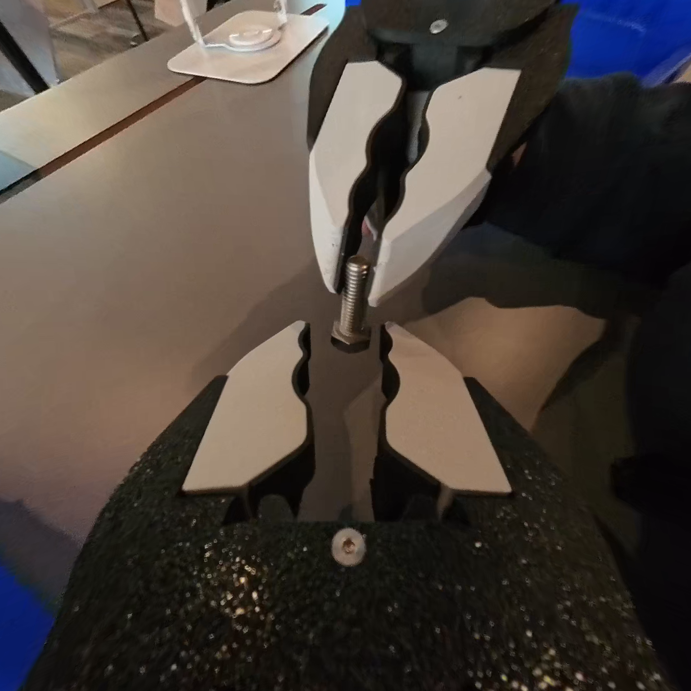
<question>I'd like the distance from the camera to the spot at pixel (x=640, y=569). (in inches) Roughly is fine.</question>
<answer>5 in</answer>
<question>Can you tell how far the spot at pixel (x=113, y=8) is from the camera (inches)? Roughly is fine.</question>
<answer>104 in</answer>
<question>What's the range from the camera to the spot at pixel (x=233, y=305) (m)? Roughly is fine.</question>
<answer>0.22 m</answer>
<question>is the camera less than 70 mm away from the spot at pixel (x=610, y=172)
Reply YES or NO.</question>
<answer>NO</answer>
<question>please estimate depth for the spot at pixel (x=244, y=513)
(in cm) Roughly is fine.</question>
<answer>6 cm</answer>
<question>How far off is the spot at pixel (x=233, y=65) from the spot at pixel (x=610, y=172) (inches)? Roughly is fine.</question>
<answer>19 in</answer>
